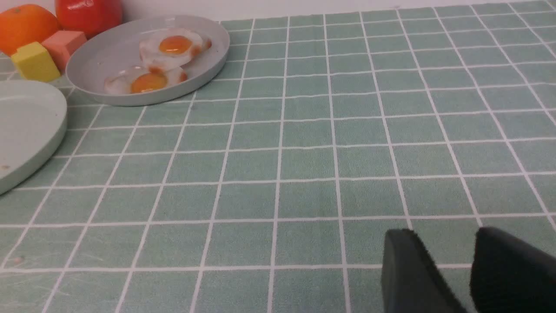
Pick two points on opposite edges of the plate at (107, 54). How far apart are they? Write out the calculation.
Real size ≈ 18.3 cm
Opposite edges: (67, 77), (229, 45)
Apparent size = √((229 - 67)² + (77 - 45)²) = 165 px
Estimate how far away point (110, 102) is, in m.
0.411
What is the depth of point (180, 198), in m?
0.316
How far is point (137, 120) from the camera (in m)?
0.398
